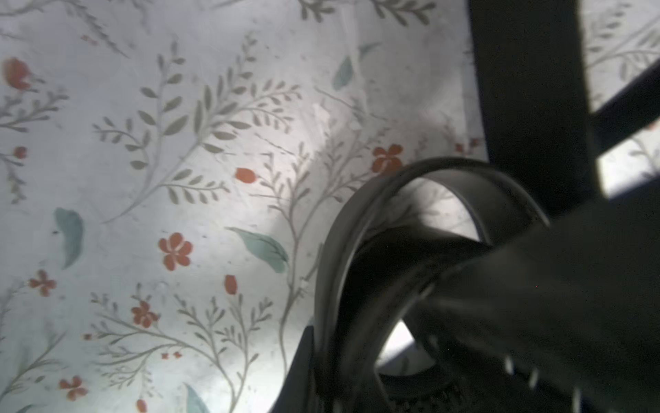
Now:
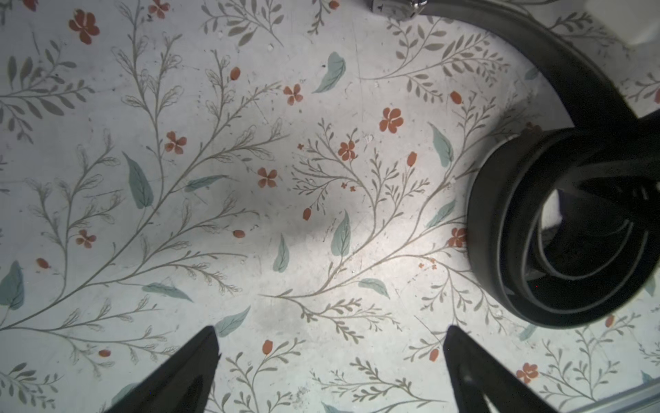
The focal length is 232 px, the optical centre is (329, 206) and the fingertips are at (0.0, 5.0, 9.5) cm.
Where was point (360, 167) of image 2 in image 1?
[171, 325]
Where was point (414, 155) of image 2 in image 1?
[231, 279]
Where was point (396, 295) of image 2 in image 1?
out of view
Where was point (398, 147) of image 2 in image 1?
[204, 279]
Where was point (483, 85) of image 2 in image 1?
[277, 136]
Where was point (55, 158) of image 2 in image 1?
out of view
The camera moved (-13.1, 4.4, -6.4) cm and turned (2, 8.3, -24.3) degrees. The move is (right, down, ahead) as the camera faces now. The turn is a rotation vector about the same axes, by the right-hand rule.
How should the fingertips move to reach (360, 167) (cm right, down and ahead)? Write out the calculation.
Same point in image 1: (171, 325)
Lens distortion: small
With the camera's turn undone = (171, 325) rotated by (-2, -8.3, 24.3) degrees = (69, 257)
Disparity in x = 69 - 360 = -291 px
Pixels from centre = 69 - 329 = -260 px
Depth = (focal length × move right - pixels from centre × move ahead) / disparity = (232 × (-13.1) - (-260) × (-6.4)) / (-291) = (-3039.2 - 1664) / (-291) = -4703.2 / (-291) = 16.2 cm
Right of the camera = (x - centre x) × depth / focal length = (360 - 329) × 16.2 / 232 = 2.2 cm
Down from the camera = (y - centre y) × depth / focal length = (167 - 206) × 16.2 / 232 = -2.7 cm
Offset = (right, down, depth) - fingertips = (2.2, -2.7, 16.2) - (0.0, 5.0, 9.5) = (2.2, -7.7, 6.7) cm
Between the fingers? no
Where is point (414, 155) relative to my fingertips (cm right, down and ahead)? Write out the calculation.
Same point in image 1: (231, 279)
Lens distortion: small
With the camera's turn undone = (231, 279) rotated by (-2, -8.3, 24.3) degrees = (162, 235)
Disparity in x = 162 - 414 = -252 px
Pixels from centre = 162 - 329 = -167 px
Depth = (focal length × move right - pixels from centre × move ahead) / disparity = (232 × (-13.1) - (-167) × (-6.4)) / (-252) = (-3039.2 - 1068.8) / (-252) = -4108 / (-252) = 16.3 cm
Right of the camera ≈ 5.9 cm
Down from the camera ≈ -3.4 cm
Offset = (right, down, depth) - fingertips = (5.9, -3.4, 16.3) - (0.0, 5.0, 9.5) = (5.9, -8.4, 6.8) cm
Between the fingers? no
